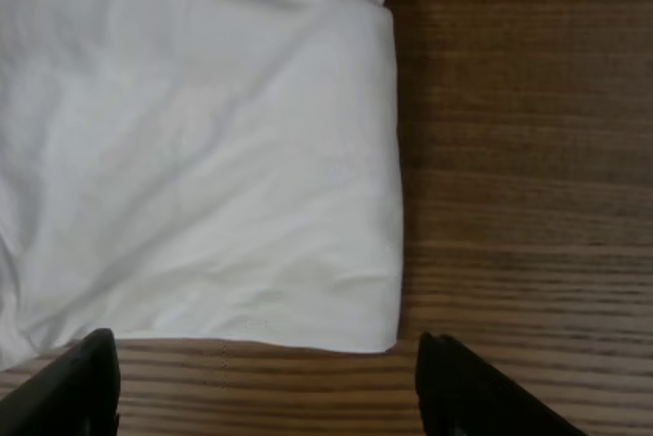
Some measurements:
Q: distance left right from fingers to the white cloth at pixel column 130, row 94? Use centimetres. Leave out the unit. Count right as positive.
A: -6.2
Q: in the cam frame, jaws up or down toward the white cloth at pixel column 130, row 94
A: up
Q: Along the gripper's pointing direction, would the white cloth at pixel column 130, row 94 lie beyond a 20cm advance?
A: no
